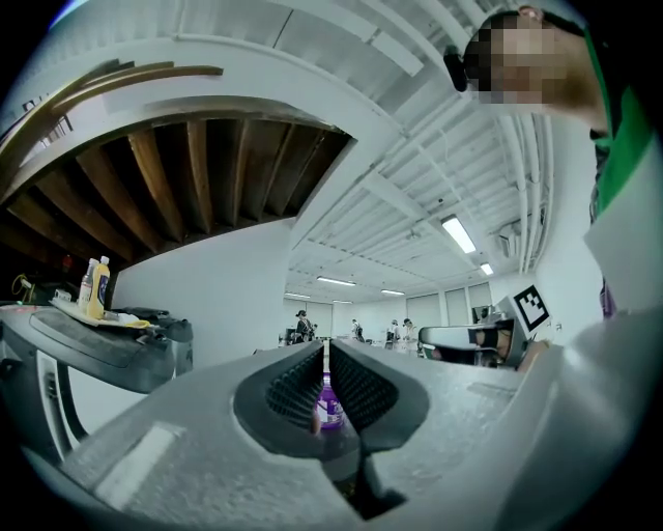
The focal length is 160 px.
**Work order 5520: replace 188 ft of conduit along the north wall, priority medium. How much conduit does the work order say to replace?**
188 ft

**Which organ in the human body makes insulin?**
The pancreas

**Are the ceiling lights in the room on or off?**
On

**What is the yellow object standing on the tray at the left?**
A bottle

**Depth check: which is nearer the camera, the surface at (320, 184) or the surface at (326, 148)?**
the surface at (326, 148)

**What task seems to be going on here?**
A gripper seems to be reaching for or picking up a purple bottle.

**Depth reading at the far-off purple container at (330, 407)?**
0.43 m

